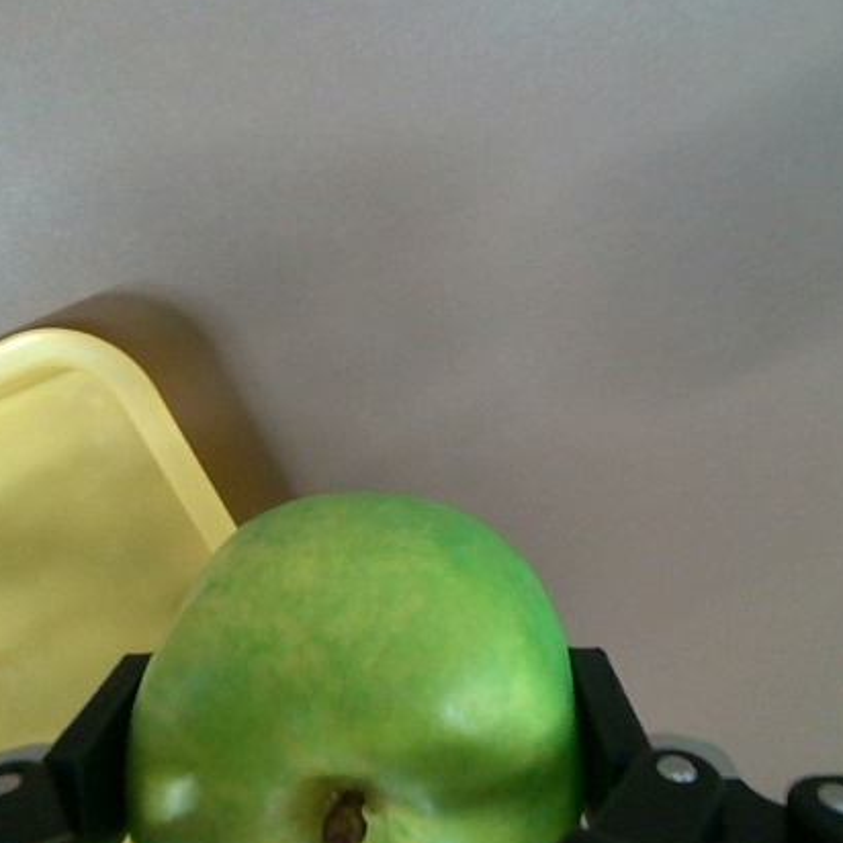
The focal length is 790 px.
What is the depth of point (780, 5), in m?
0.27
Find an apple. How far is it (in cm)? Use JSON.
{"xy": [355, 704], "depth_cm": 11.3}
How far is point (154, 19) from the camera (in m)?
0.26
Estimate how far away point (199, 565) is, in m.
0.34
